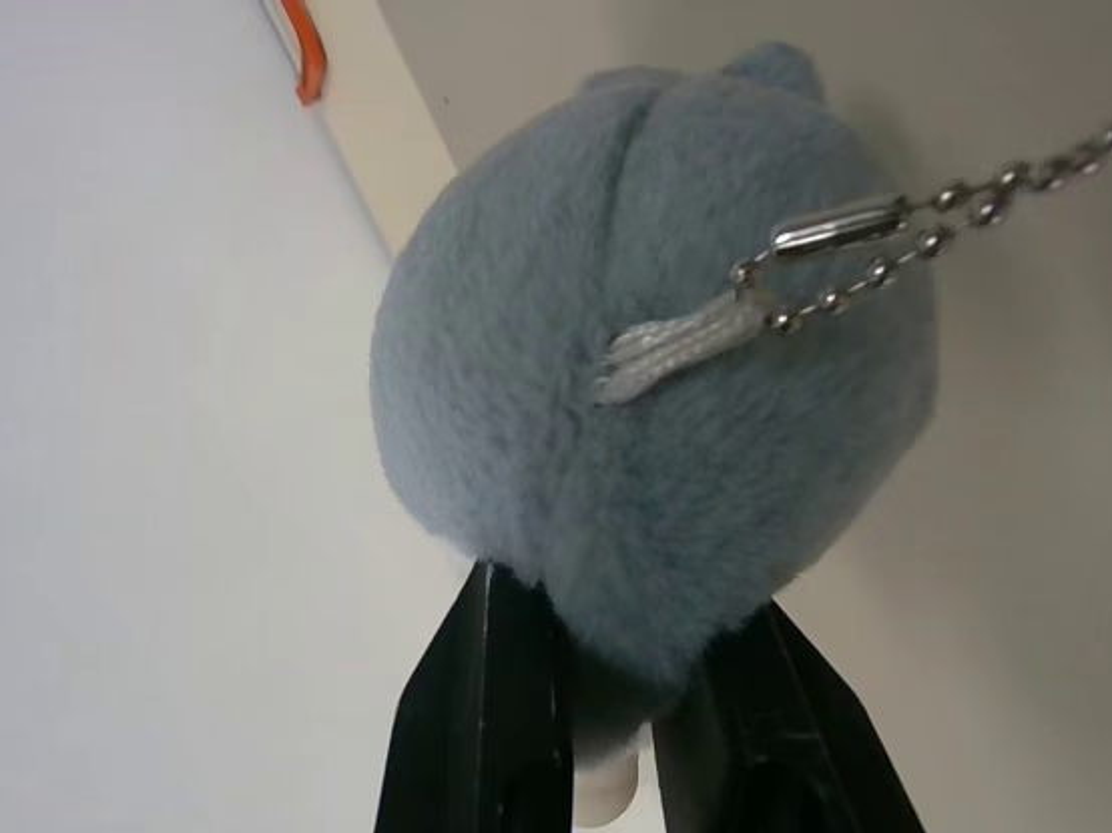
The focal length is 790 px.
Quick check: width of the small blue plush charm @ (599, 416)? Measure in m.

Roughly 0.041 m

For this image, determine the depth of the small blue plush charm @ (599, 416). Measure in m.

Roughly 0.067 m

